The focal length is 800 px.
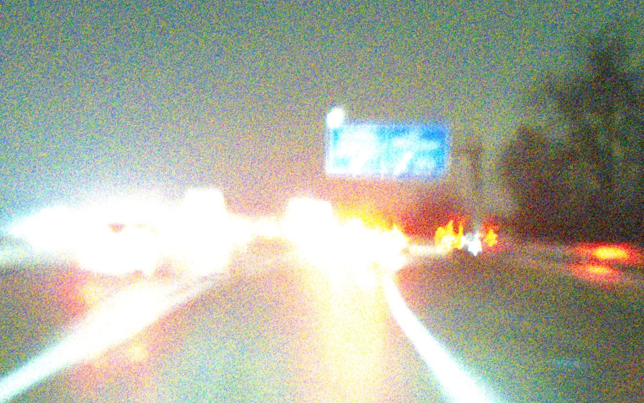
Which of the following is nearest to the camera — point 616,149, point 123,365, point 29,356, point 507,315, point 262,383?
point 262,383

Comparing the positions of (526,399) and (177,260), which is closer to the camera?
(526,399)

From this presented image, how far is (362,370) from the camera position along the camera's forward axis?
345 inches

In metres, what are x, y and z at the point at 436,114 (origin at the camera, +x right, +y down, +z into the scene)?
(7.80, -5.60, 55.14)

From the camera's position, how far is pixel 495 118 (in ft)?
179

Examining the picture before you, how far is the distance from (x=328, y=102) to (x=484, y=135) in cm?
1074

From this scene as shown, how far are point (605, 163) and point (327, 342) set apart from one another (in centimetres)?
2765

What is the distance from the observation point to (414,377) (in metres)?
8.48

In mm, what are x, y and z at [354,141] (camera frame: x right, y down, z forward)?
(2207, -3877, 55305)

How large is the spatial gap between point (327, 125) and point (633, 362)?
152 ft

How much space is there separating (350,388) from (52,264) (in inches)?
585

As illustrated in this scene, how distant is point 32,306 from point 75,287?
556cm

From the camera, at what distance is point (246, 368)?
28.7ft

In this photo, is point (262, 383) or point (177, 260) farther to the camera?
point (177, 260)

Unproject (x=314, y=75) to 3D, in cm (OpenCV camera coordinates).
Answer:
(-56, -814, 5499)

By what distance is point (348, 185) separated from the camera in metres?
55.3

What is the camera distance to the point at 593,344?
1134cm

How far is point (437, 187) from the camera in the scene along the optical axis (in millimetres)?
55095

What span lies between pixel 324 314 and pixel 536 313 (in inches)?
163

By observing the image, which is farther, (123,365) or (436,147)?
(436,147)

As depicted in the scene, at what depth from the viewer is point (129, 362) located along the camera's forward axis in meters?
9.18

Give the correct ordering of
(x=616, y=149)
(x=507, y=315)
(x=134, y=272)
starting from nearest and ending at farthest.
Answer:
1. (x=507, y=315)
2. (x=134, y=272)
3. (x=616, y=149)

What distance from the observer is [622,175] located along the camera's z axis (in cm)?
3546
